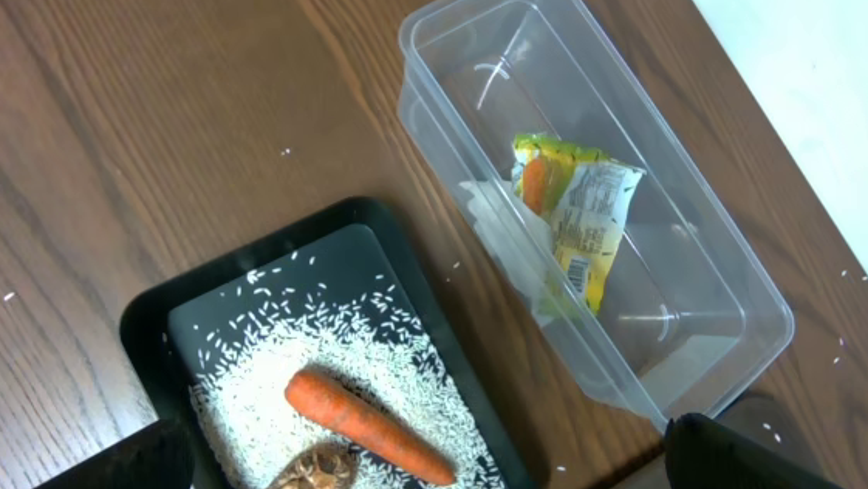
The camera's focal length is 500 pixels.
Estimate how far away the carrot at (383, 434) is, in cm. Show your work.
Real span ≈ 13.4 cm
Endpoints: (289, 381), (453, 475)
Span in the image = √((453 - 289)² + (475 - 381)²) = 189 px
Depth = focal length · real span / span in the image = 500 · 13.4 / 189 = 35.4 cm
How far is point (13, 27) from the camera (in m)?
0.356
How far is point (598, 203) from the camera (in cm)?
38.5
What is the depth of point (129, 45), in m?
0.371
